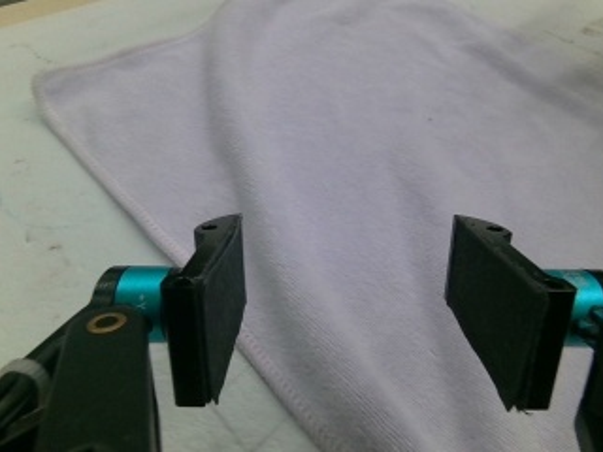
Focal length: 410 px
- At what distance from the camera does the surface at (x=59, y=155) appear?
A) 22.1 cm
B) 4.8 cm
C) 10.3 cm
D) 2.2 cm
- A
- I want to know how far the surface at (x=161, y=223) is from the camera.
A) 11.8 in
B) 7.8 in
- B
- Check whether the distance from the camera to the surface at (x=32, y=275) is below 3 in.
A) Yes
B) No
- B
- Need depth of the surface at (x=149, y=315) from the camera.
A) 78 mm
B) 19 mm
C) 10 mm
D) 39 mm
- A
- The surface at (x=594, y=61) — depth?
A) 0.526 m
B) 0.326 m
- B
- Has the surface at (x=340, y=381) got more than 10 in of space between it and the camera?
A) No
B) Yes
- A
